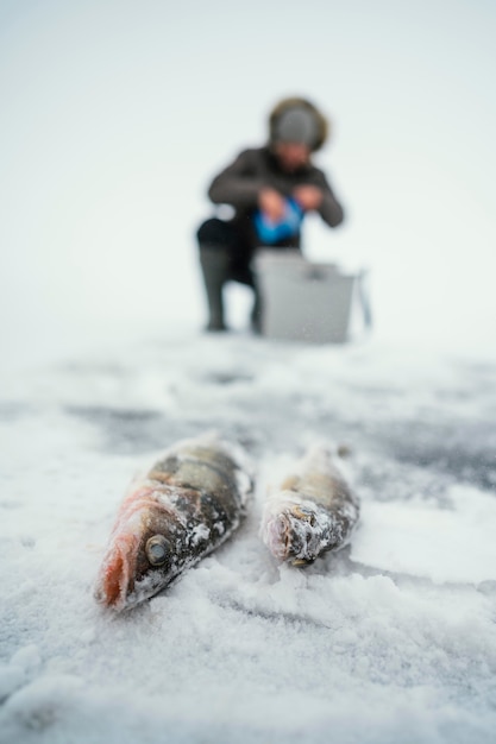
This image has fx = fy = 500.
> Determine the length of the boot near (214,283). Give it in feet. Tell me briefly.
Somewhere around 1.2 ft.
> Tell me the distance from the viewpoint to the fur hat near (297,124). Give it in feet. Tell me briefly.
Estimated at 7.0 ft.
> Give me the width of the dark jacket near (259,177), please. Give it in feet. Tell me briefly.
Approximately 1.8 ft.
